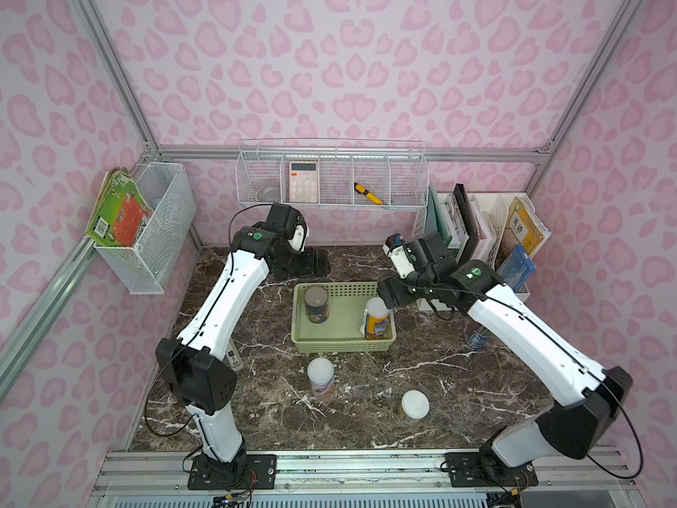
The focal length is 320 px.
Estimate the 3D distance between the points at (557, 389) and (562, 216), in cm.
72.5
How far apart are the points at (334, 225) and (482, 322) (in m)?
0.78
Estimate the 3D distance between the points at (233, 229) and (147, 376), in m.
0.57
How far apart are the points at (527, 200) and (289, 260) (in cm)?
78.5
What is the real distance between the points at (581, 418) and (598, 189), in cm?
69.3
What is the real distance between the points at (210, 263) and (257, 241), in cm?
70.7
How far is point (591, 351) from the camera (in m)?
0.86
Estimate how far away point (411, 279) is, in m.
0.65
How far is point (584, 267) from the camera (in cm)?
88.6
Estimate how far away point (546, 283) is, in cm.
103.5
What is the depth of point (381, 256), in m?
1.20
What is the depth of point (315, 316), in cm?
97.3
